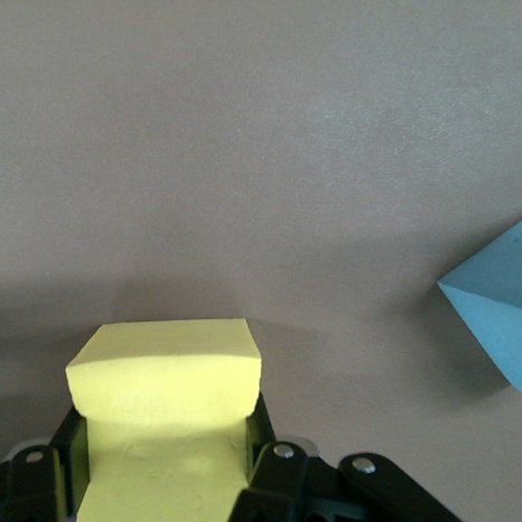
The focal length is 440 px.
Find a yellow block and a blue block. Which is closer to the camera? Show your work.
Yellow block: pixel (165, 392), depth ≈ 13.1 cm
Blue block: pixel (501, 291), depth ≈ 15.2 cm
Depths: 13.1 < 15.2
Closer to the camera: yellow block
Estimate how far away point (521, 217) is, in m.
0.186
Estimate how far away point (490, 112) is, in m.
0.183
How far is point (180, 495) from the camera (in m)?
0.133
